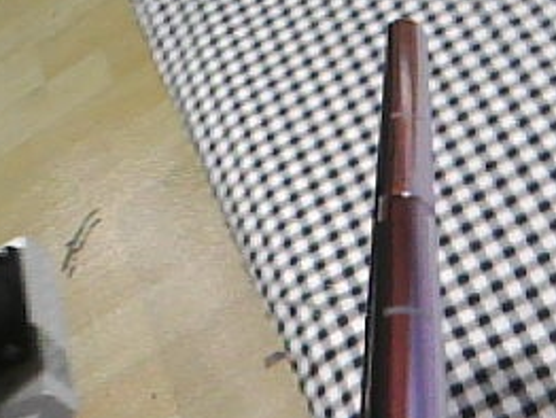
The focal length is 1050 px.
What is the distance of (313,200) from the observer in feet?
2.969

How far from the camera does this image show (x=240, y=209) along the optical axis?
94.9cm

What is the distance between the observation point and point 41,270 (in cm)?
59.6

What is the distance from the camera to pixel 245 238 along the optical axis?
0.930 m

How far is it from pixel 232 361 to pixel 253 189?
601mm

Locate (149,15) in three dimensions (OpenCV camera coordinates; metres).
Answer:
(-0.137, -0.210, 1.190)

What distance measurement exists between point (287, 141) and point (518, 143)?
22.7cm

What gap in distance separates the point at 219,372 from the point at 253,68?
594 millimetres

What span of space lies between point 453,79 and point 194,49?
1.036ft

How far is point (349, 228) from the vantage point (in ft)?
2.845

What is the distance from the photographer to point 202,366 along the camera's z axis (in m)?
1.524

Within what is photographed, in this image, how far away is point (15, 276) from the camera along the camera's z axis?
1.872 ft

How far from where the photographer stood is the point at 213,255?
1642 millimetres

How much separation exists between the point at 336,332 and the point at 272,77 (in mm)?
306

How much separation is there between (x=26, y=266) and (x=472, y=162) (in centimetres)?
39.6

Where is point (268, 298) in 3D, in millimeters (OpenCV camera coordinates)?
(-8, 76, 889)

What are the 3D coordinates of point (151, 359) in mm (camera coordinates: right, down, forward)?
(-186, 225, 1580)

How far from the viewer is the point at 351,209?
87.8 cm
